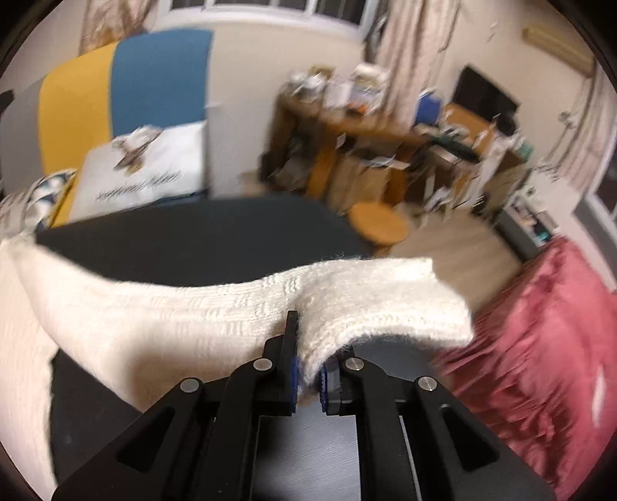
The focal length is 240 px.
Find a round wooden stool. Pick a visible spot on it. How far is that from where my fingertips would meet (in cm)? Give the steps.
Where the fingertips would meet: pixel (306, 322), depth ~ 12.9 cm
Round wooden stool: pixel (380, 227), depth ~ 85.9 cm
Forward = object depth - fingertip depth = 85.9 - 12.9 = 73.0 cm
Right of the fingertips ~ 28.7 cm
Down from the fingertips ~ -14.6 cm
Distance = sqrt(forward**2 + right**2 + down**2) = sqrt(73.0**2 + 28.7**2 + (-14.6)**2) = 79.8 cm
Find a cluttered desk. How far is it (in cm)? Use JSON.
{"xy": [366, 127], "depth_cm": 72.4}
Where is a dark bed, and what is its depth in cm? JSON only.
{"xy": [193, 239], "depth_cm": 27.6}
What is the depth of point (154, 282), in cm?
22.4
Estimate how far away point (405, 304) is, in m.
0.114
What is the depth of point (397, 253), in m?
1.123
